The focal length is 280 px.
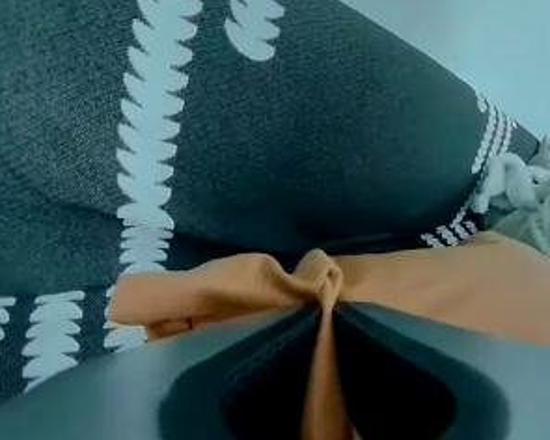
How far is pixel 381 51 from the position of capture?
0.839 feet

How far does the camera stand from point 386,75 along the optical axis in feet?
0.894

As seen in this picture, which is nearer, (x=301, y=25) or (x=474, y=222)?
(x=301, y=25)

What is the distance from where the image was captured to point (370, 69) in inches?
10.13

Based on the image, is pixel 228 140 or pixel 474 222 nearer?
pixel 228 140

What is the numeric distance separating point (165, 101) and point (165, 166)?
51 millimetres

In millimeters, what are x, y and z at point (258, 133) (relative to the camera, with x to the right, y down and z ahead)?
(-16, -74, 236)

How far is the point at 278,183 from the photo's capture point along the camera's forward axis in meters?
0.277

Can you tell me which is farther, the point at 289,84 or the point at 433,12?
the point at 433,12

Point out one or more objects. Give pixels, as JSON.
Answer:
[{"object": "orange fabric", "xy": [513, 295]}]

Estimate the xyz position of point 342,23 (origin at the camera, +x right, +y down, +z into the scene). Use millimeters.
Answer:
(59, -187, 221)

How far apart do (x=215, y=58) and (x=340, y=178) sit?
190mm

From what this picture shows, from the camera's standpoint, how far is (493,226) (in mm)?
554

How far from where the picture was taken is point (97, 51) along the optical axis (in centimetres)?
15.2

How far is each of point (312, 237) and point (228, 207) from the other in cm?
13.6

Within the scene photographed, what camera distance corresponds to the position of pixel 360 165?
32.0 centimetres

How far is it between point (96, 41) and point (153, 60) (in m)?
0.041

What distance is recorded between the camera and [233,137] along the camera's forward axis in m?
0.228
